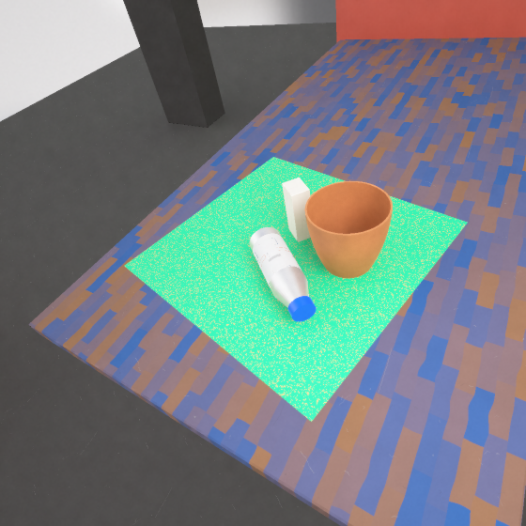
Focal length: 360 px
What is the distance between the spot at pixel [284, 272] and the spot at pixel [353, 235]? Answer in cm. 9.4cm
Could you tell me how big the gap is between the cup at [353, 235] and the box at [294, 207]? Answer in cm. 1.8cm
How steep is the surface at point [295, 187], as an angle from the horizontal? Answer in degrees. 0°
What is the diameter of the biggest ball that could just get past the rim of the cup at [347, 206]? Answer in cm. 9.5cm
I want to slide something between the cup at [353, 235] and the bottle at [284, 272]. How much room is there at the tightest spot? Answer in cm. 2.8cm
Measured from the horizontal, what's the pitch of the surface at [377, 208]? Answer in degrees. 83°
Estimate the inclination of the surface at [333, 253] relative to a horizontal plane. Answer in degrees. 82°
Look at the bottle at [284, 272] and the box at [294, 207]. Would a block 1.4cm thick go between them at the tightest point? yes
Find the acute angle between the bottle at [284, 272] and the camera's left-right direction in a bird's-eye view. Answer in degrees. 71°
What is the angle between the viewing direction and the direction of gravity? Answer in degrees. 44°
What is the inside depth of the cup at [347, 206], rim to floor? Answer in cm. 8.9cm
